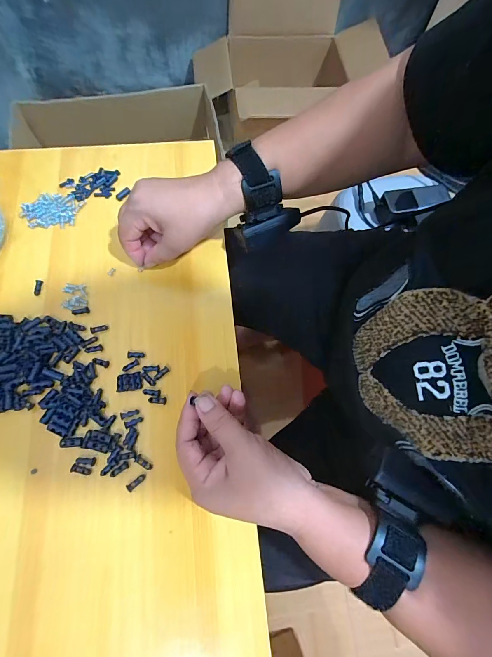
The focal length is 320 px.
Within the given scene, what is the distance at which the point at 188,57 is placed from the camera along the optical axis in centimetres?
110.6

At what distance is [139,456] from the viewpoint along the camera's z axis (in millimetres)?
284

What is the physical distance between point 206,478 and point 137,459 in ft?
0.273

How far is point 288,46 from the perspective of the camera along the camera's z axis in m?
1.055

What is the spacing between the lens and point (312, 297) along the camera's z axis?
470mm

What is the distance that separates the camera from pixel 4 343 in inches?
12.23

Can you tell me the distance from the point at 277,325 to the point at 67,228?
11.76 inches

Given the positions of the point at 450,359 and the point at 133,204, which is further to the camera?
the point at 133,204

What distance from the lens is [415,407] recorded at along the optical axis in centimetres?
23.3

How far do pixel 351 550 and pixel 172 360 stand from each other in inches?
8.47

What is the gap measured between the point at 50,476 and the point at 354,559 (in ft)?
0.839

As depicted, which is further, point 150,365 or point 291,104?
point 291,104

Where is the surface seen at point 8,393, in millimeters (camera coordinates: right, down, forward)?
(-222, 61, 296)

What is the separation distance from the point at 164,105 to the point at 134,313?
72.9cm

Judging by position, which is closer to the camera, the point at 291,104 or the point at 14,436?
the point at 14,436

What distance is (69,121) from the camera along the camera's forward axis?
787 millimetres

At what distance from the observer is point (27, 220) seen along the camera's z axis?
36.8cm

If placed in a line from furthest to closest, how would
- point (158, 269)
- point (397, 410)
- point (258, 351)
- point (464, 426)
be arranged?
point (258, 351), point (158, 269), point (397, 410), point (464, 426)

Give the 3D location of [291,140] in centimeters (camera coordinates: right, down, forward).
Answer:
(4.0, -16.6, 28.0)

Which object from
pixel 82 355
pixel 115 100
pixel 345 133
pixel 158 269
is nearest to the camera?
pixel 345 133

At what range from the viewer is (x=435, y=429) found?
0.223 m

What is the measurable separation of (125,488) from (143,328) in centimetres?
14.9

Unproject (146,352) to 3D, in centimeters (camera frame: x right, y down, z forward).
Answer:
(-10.0, 2.4, 31.9)
